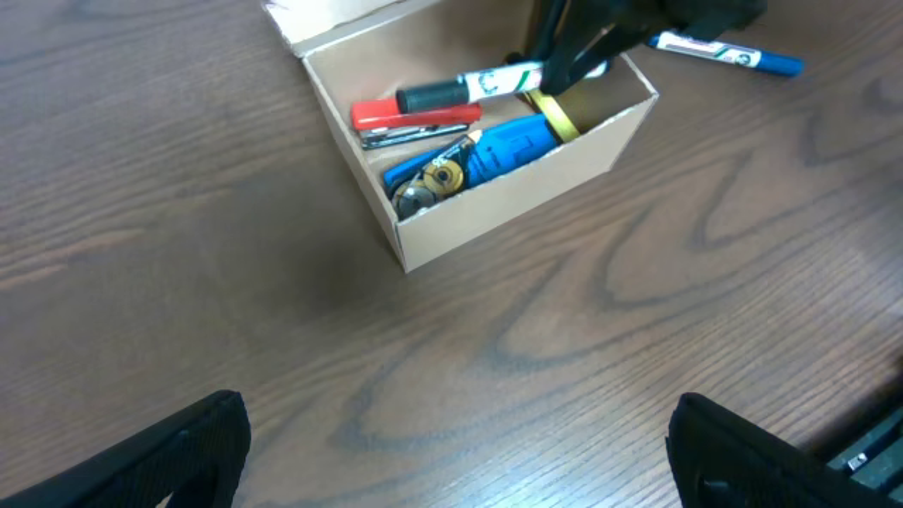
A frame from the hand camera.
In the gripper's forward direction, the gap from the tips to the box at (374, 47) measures 27.7 centimeters.
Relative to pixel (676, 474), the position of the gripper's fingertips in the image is higher.
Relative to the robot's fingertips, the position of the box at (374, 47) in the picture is higher.
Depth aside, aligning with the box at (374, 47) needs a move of 5.6 centimeters to the left and 6.2 centimeters up.
